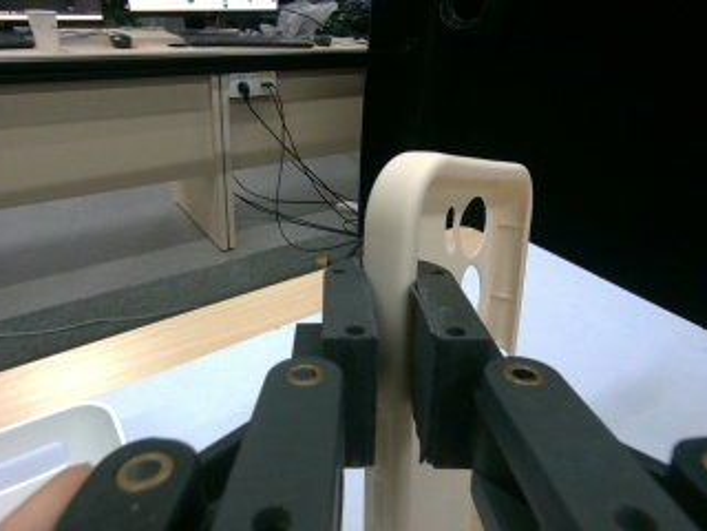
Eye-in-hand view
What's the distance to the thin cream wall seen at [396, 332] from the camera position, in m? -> 0.102 metres
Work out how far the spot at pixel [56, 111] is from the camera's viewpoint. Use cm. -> 135.6 centimetres
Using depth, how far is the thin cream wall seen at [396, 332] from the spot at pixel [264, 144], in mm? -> 1762 millimetres
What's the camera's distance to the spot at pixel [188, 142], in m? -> 1.618 metres
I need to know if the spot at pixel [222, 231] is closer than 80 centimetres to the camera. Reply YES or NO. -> NO
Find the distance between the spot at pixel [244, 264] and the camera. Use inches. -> 72.2 inches
